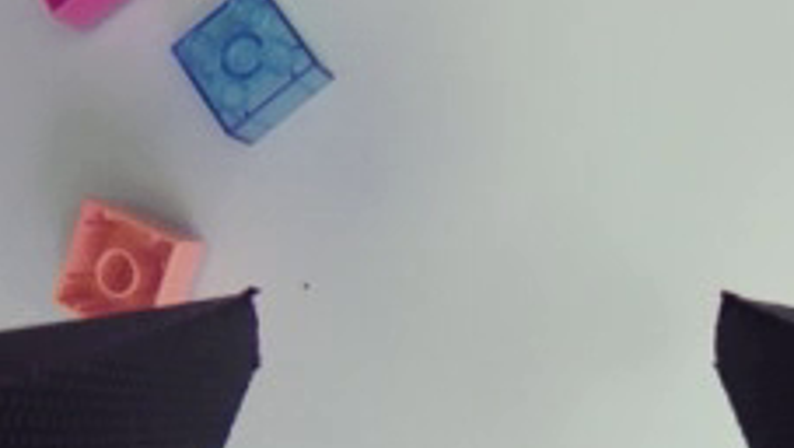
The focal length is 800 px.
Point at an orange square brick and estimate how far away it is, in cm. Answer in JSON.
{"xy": [134, 260], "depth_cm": 19.1}
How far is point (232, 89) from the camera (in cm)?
20.1
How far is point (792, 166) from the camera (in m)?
0.21
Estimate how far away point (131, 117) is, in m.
0.22
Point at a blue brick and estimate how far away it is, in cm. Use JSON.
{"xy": [253, 64], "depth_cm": 20.2}
